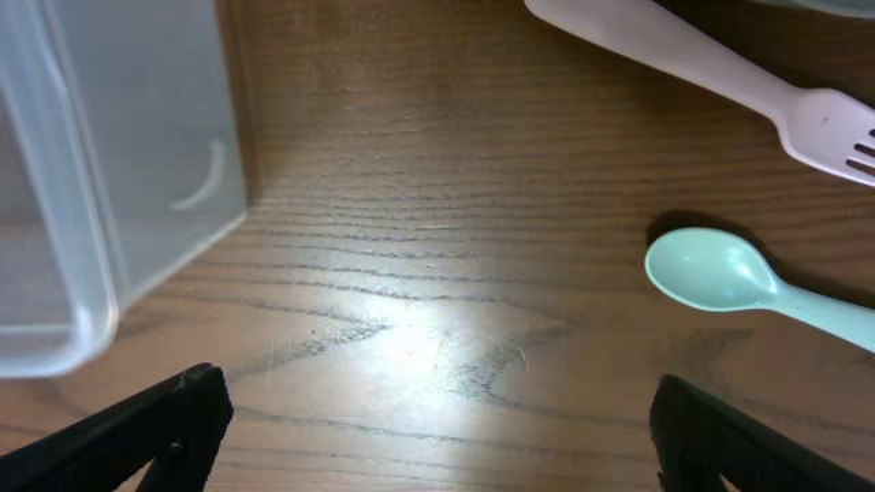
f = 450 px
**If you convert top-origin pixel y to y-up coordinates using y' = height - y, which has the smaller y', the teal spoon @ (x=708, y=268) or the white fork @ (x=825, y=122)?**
The teal spoon

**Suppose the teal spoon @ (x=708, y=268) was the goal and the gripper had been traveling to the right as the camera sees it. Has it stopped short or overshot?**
Stopped short

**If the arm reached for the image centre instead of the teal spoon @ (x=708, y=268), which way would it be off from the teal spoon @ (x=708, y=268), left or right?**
Left

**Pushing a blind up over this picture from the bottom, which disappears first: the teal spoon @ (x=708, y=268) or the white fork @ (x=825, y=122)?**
The teal spoon

